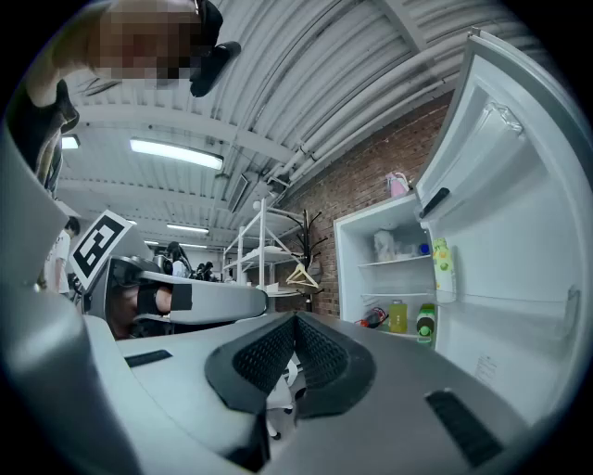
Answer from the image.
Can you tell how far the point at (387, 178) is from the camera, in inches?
27.4
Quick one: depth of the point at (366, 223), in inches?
28.8
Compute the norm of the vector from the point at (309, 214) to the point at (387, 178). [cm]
129.2
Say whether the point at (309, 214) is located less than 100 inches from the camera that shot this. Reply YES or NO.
YES
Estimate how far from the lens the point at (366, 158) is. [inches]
51.0
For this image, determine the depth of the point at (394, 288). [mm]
843
